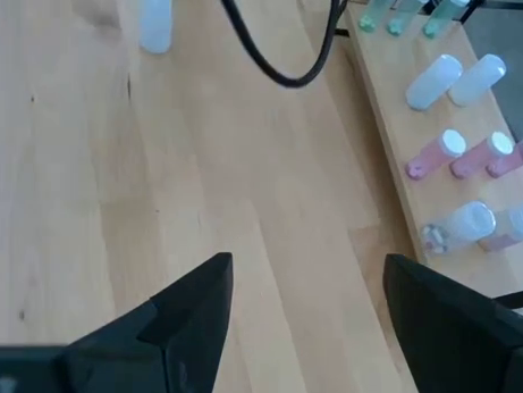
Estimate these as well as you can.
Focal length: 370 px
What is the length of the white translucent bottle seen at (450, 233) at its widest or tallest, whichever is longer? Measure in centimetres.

about 7.0 cm

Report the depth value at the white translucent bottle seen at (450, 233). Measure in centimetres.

about 34.5 cm

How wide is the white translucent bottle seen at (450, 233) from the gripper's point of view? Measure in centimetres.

about 3.1 cm

